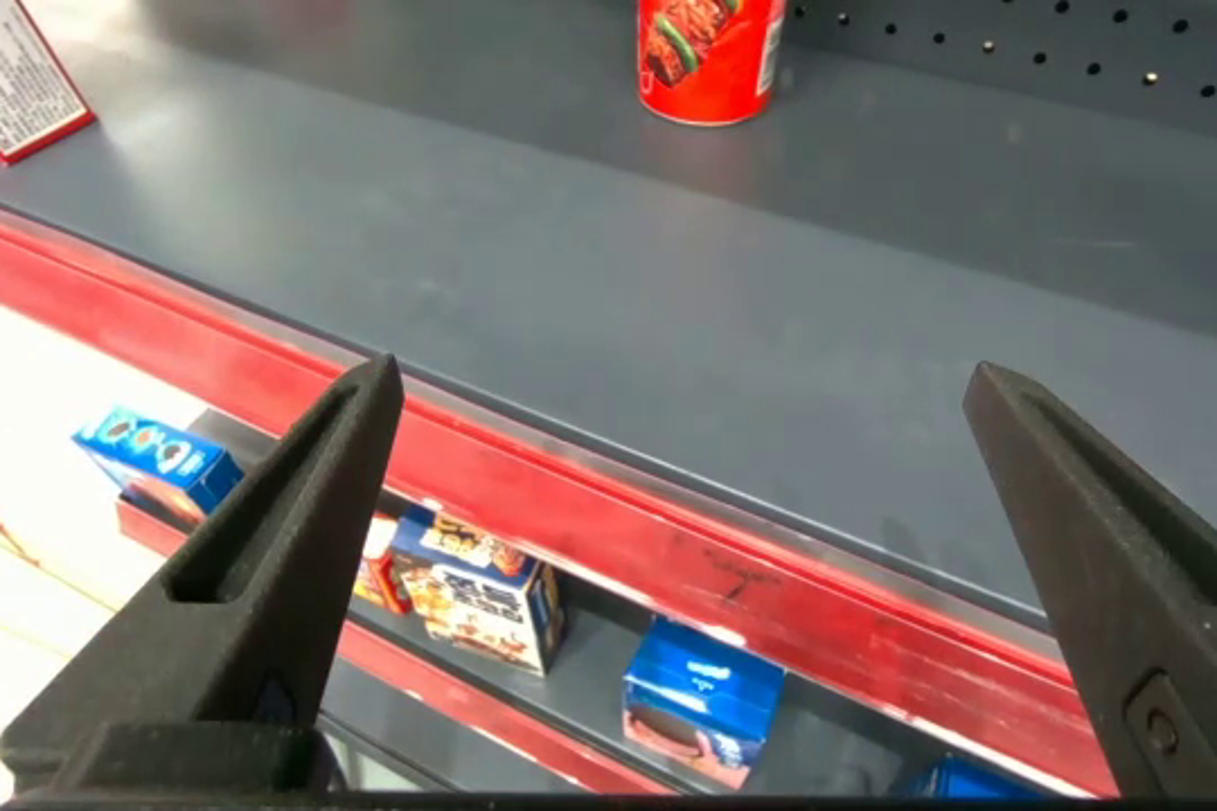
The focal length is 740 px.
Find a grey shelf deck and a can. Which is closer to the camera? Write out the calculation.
Grey shelf deck: pixel (726, 296), depth ~ 30.7 cm
Can: pixel (708, 48), depth ~ 34.4 cm
Depths: 30.7 < 34.4
Answer: grey shelf deck
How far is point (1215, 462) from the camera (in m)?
0.270
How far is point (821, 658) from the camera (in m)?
0.253
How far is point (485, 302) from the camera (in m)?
0.298
